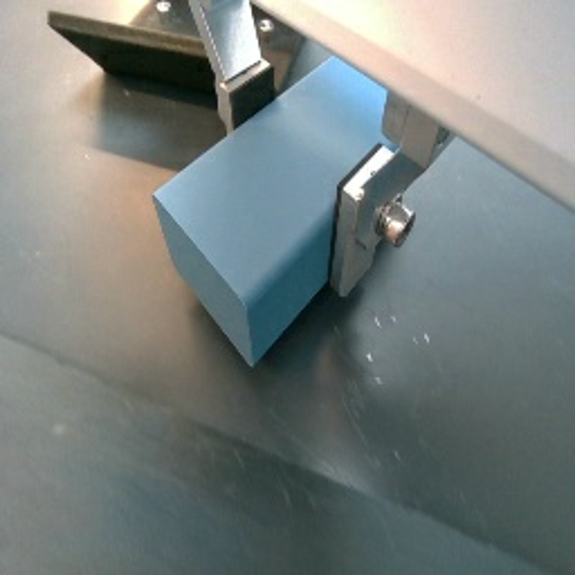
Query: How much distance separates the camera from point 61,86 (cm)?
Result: 22 cm
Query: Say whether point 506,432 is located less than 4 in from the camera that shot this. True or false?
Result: false
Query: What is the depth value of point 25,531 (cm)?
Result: 7 cm
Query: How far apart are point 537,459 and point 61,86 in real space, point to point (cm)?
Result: 29 cm
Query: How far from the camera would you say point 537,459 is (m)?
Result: 0.12 m
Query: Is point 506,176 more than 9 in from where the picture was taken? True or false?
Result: false
